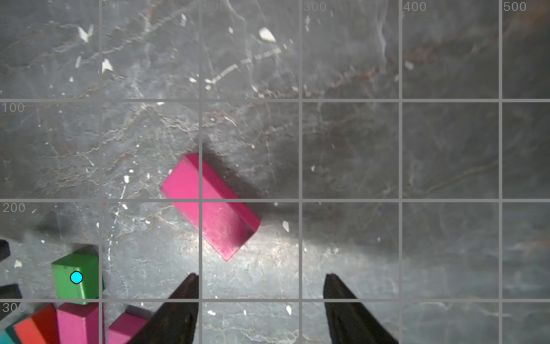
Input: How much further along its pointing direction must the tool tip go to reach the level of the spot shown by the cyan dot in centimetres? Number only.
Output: 3.4
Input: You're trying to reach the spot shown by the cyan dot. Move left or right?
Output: left
